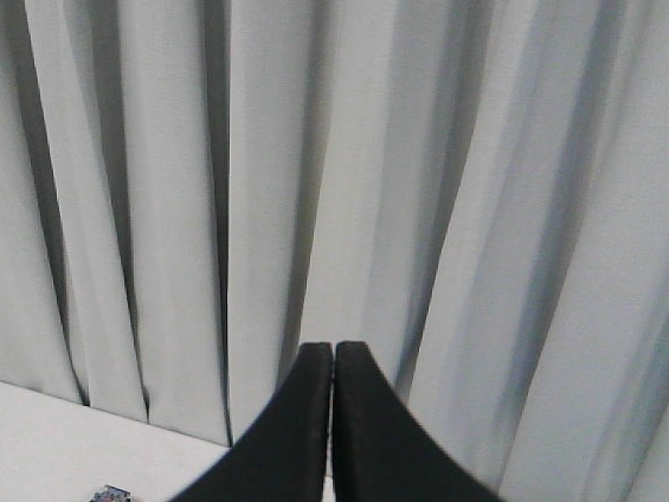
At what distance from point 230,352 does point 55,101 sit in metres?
0.32

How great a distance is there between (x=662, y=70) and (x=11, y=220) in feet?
2.19

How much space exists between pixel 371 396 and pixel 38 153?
26.67 inches

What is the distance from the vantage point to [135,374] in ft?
2.45

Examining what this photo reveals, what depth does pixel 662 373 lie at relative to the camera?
566 millimetres

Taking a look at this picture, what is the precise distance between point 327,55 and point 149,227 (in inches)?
10.54

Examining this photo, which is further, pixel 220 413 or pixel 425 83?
pixel 220 413

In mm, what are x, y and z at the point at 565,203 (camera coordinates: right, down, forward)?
(208, -43, 528)

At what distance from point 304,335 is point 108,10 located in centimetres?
37.5

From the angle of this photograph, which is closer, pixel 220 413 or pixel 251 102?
pixel 251 102

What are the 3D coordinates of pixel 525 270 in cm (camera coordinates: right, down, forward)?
(17.9, 1.8, 54.9)

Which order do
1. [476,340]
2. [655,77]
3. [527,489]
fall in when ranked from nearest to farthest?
1. [655,77]
2. [476,340]
3. [527,489]

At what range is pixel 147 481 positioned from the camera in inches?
27.38

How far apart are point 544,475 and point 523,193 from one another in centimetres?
30.6

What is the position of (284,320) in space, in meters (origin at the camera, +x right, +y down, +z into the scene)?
(-0.055, 0.076, 0.640)

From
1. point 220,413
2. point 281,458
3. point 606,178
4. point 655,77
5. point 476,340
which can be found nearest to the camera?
point 281,458

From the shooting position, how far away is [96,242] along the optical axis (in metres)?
0.65

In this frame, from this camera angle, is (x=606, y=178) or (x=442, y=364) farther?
(x=442, y=364)

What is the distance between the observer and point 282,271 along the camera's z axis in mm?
608

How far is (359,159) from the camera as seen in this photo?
0.52m

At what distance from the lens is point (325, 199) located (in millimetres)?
553

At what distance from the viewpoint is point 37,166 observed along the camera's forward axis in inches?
26.31

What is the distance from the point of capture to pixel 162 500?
26.48 inches
